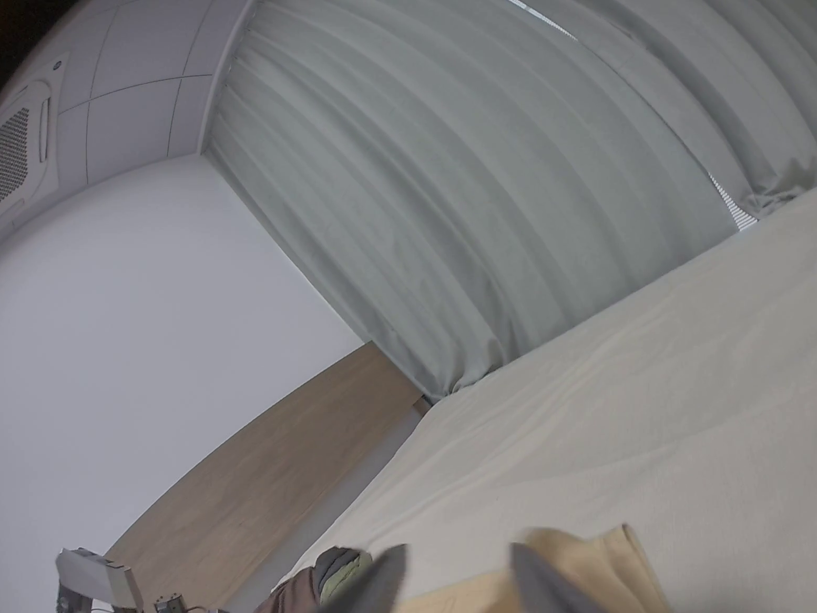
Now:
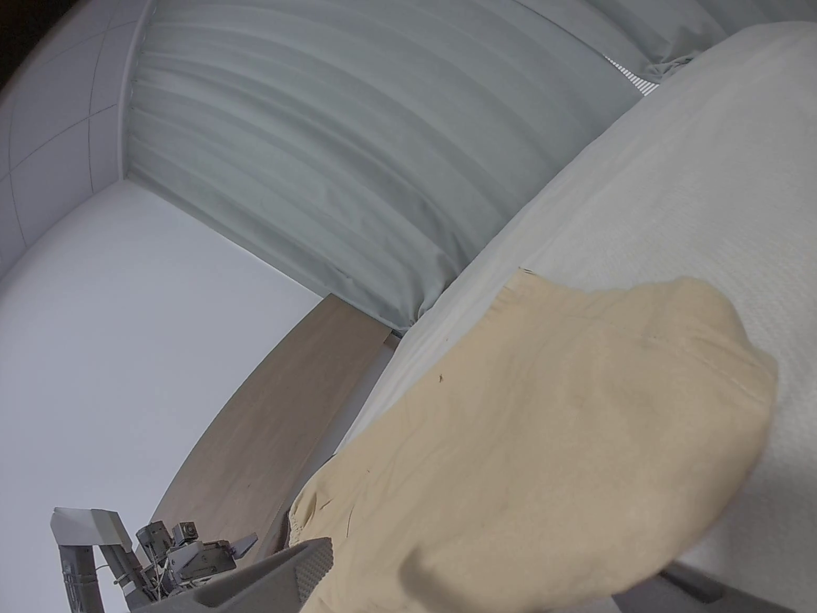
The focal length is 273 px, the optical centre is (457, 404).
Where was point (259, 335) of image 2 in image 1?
[290, 366]
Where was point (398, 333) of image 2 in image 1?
[429, 399]
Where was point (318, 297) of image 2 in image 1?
[358, 340]
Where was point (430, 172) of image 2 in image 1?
[504, 255]
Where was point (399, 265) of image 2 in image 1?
[447, 336]
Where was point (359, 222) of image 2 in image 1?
[418, 283]
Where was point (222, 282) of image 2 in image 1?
[267, 298]
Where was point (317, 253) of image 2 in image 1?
[369, 299]
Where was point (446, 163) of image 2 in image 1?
[523, 251]
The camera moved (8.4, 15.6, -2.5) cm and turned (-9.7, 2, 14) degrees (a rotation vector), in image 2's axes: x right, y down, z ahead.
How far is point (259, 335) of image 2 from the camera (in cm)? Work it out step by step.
Match in image 1: (290, 366)
Lens distortion: too large to triangulate
Estimated depth ≈ 105.9 cm
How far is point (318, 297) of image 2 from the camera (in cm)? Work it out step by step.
Match in image 1: (358, 340)
Lens distortion: too large to triangulate
Estimated depth ≈ 130.2 cm
